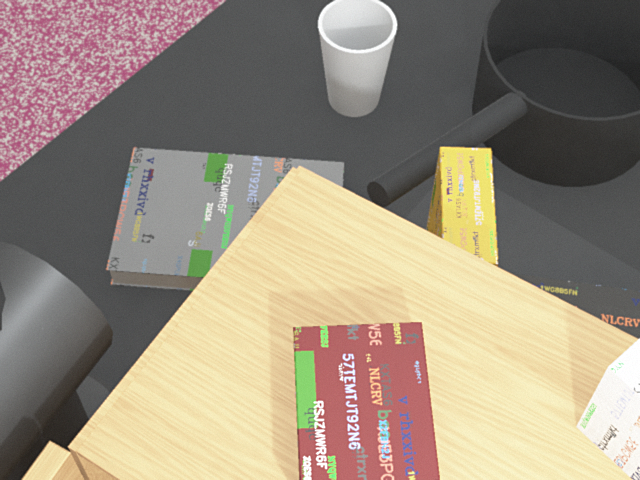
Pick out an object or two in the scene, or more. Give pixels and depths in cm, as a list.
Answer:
- cup (356, 67): 90.4 cm

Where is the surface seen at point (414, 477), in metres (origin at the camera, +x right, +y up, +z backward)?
(0.048, -0.121, -0.537)

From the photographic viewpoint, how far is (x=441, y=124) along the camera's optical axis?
0.967m

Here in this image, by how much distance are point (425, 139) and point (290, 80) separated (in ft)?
0.465

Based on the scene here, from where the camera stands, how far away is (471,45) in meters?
1.021

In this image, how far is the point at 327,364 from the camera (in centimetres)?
57.1

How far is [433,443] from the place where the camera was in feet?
1.795

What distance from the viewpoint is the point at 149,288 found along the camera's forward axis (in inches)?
34.29

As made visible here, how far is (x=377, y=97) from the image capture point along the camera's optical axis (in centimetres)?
96.3

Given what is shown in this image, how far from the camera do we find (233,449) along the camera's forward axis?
573 millimetres

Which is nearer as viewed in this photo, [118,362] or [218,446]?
[218,446]

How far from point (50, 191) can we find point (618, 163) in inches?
19.43

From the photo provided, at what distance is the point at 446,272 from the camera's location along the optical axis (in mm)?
635

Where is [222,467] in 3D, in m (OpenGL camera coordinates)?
(-0.052, -0.122, -0.568)

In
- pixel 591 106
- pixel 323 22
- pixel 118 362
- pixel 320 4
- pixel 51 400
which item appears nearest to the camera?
pixel 51 400

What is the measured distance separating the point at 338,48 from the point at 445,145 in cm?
14.2

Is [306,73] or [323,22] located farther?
[306,73]

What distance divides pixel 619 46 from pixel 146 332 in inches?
19.93
